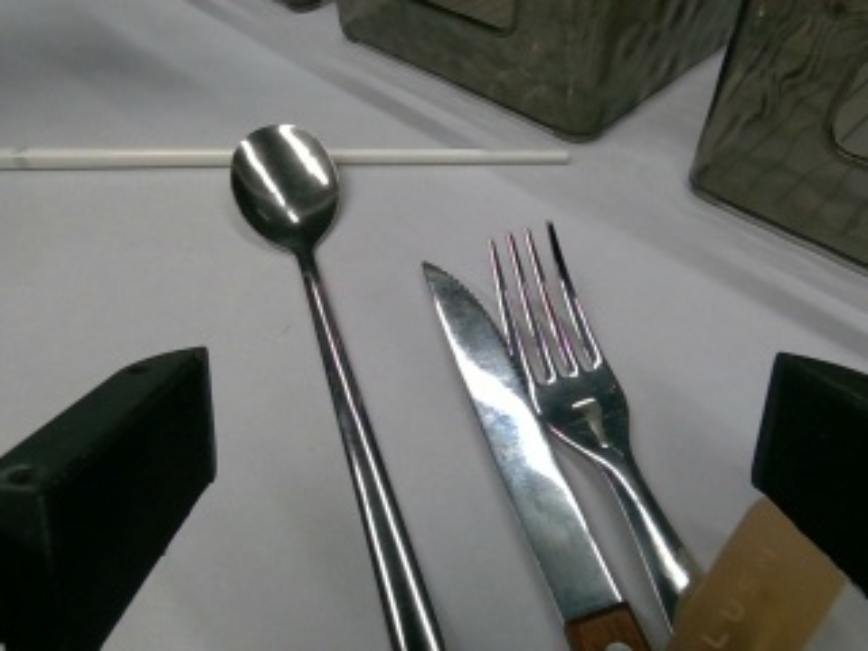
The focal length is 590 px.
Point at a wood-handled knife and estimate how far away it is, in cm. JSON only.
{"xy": [600, 625], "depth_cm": 11.1}
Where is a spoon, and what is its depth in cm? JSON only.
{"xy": [286, 183], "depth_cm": 19.9}
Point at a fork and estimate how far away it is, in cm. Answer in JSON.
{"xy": [573, 383], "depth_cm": 15.1}
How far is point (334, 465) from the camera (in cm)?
14.4
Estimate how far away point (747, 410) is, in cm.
14.4
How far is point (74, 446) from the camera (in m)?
0.058
